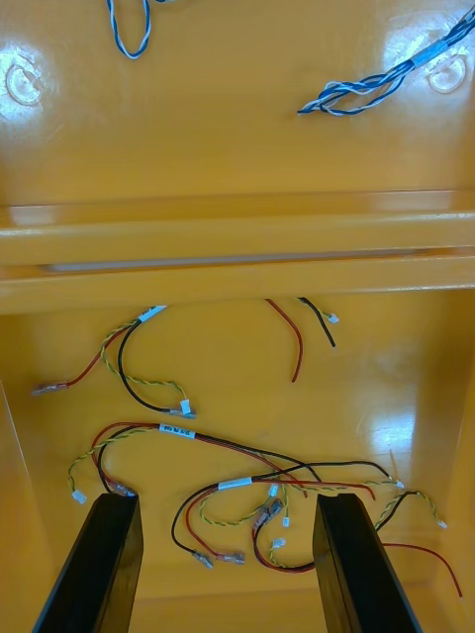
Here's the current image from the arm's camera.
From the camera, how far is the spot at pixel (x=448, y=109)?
about 196 mm
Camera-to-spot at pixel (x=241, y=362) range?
about 240 mm
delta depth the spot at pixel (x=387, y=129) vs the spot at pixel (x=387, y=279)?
about 38 mm
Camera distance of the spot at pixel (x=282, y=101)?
about 192 mm
